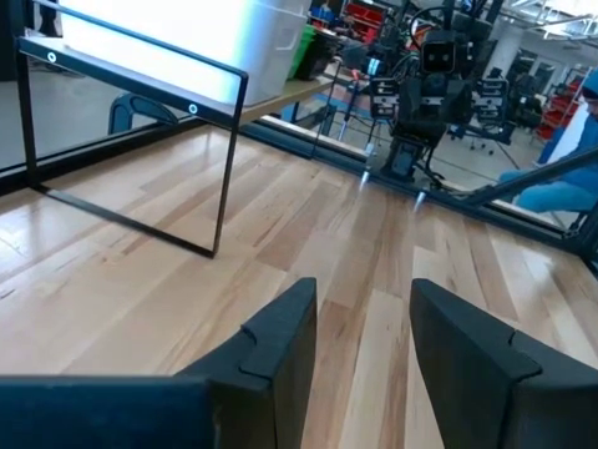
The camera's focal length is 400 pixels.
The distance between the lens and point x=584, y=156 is 640 millimetres.
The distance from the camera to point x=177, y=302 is 341 millimetres.
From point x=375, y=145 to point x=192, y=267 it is 593 millimetres.
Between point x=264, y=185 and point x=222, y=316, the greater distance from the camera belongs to point x=264, y=185.
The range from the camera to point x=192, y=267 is 386 millimetres.
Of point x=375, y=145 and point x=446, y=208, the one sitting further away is point x=375, y=145.
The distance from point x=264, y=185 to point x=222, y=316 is 291 millimetres.
